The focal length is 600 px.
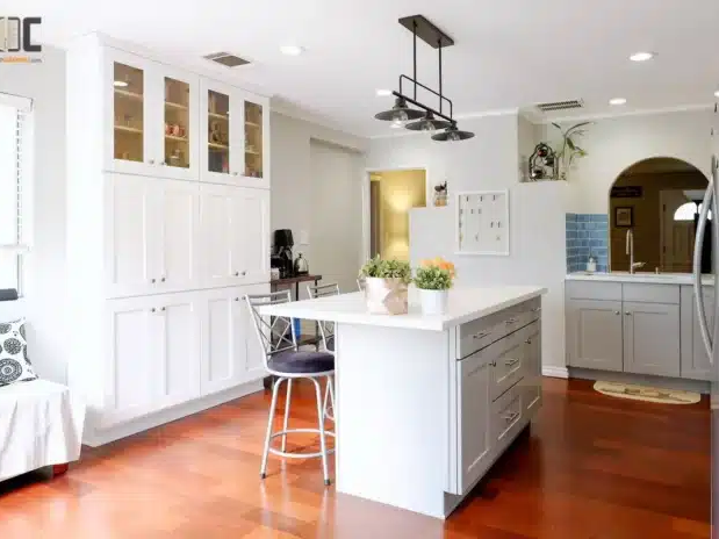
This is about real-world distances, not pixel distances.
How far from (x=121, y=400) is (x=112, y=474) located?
57 cm

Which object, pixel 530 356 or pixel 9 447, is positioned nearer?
pixel 9 447

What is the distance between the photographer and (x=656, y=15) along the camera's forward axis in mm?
3217

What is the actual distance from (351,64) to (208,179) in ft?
4.22

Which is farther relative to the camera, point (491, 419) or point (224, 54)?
point (224, 54)

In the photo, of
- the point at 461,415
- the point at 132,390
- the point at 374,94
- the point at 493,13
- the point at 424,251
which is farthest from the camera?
the point at 424,251

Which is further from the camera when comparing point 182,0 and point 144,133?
point 144,133

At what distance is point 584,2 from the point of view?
3033 millimetres

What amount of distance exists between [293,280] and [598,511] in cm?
301

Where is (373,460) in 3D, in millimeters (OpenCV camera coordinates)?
(66, 909, 2840)

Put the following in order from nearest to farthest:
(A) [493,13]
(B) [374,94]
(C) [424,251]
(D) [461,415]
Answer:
(D) [461,415], (A) [493,13], (B) [374,94], (C) [424,251]

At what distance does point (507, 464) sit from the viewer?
131 inches

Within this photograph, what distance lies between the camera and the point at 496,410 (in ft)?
10.1

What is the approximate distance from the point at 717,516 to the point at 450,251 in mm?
3994

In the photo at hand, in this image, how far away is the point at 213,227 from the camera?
14.2 ft

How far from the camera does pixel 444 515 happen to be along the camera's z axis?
266cm

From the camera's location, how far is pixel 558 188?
5.30 metres

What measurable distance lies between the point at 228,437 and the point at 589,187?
163 inches

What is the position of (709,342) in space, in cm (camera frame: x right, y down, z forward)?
(126, 26, 215)

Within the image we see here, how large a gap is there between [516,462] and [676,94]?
11.4 feet

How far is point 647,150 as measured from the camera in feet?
18.3

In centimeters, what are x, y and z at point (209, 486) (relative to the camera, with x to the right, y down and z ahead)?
(-76, 110, 303)

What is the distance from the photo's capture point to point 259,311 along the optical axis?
3.16 m
